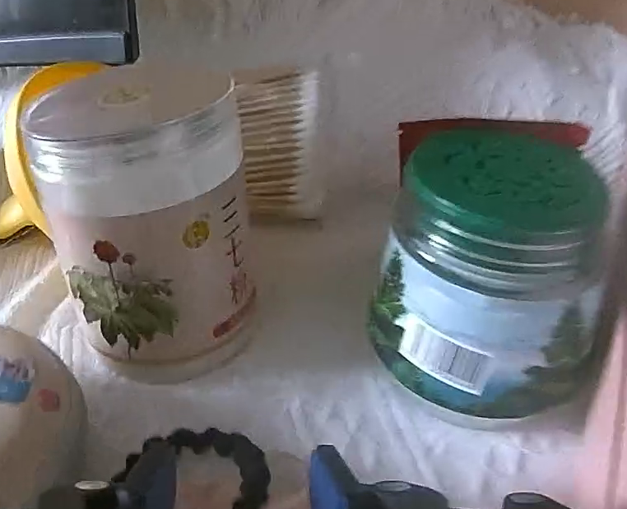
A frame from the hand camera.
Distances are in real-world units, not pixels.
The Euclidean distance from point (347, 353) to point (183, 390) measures 6.4 centimetres.
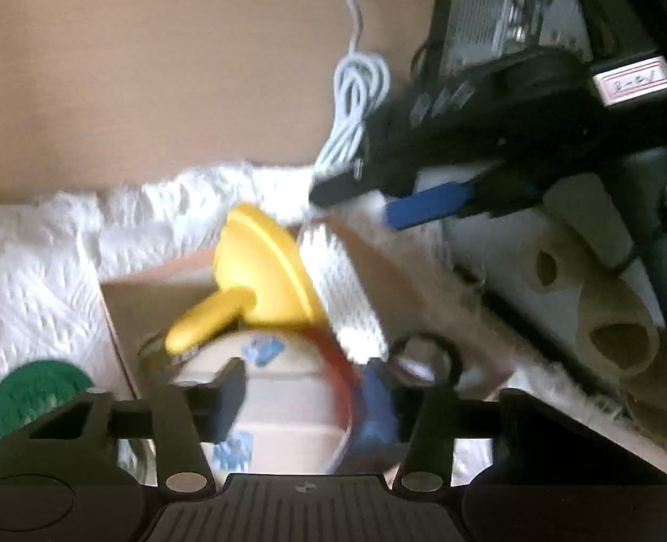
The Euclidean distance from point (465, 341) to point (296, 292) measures 12.8 centimetres.
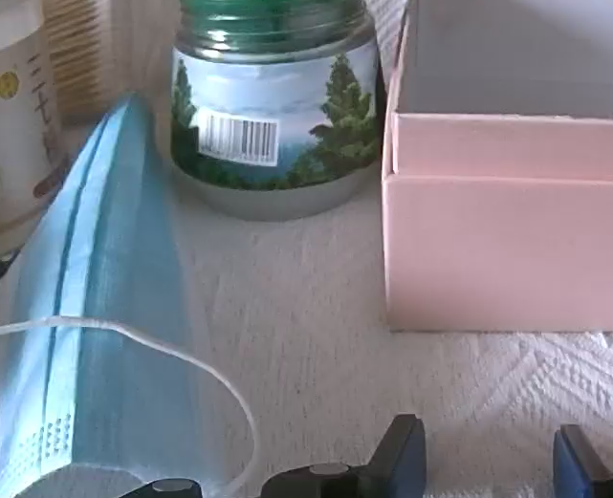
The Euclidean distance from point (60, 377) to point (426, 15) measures 26.1 centimetres.
